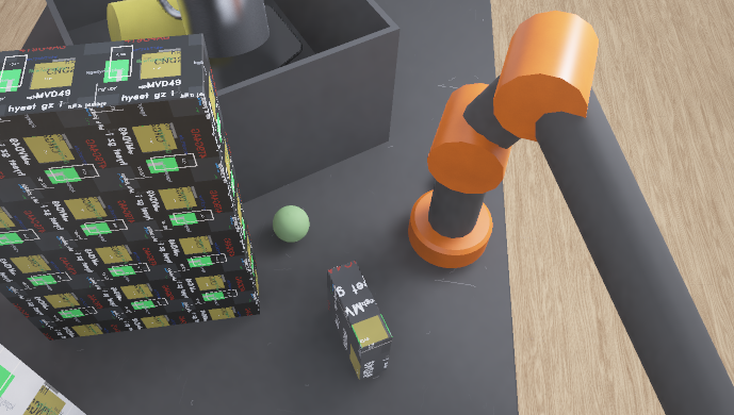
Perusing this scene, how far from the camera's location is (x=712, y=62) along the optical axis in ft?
6.825

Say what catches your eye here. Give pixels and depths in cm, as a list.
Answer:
- box (358, 319): 52.6 cm
- ball (291, 223): 63.4 cm

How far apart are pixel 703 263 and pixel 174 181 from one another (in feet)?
5.207

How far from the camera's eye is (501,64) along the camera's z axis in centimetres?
204.3

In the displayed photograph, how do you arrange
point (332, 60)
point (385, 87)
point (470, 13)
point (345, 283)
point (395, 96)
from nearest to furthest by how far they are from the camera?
1. point (345, 283)
2. point (332, 60)
3. point (385, 87)
4. point (395, 96)
5. point (470, 13)

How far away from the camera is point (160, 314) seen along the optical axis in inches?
22.75

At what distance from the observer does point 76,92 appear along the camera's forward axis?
359 mm

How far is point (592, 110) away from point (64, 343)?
0.525 metres

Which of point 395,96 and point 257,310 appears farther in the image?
point 395,96

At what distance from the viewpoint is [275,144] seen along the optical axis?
25.33 inches

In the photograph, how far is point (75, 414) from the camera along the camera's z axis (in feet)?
1.719

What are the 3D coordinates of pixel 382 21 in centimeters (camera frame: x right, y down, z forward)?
(1.6, -19.0, 62.5)

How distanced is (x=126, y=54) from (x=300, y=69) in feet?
0.738

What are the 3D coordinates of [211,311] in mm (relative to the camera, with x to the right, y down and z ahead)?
(-154, 103, 589)

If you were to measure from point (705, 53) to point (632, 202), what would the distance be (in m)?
1.983

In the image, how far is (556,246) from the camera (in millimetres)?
1640

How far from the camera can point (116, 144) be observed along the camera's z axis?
0.381 meters
